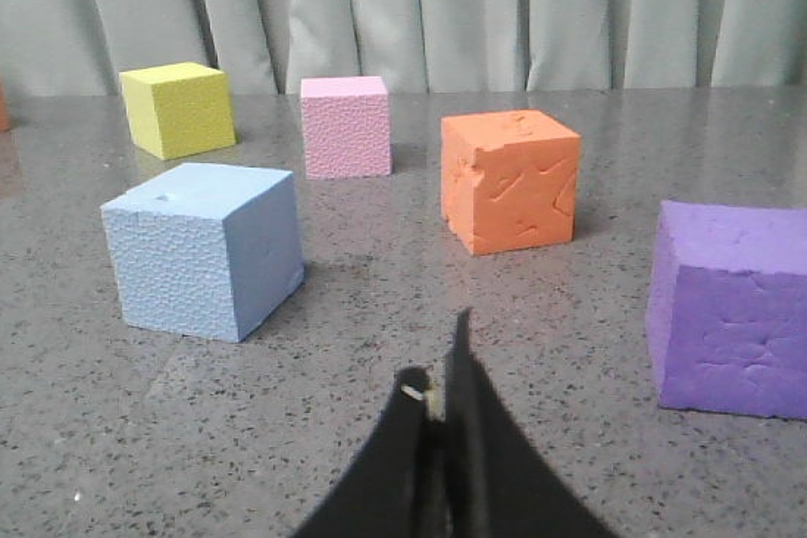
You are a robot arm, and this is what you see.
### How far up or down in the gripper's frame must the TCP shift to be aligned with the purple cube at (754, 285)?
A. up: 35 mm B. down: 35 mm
B

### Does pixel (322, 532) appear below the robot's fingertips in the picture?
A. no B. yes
B

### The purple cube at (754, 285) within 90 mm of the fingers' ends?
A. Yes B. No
B

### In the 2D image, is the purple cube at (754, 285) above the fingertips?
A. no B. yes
B

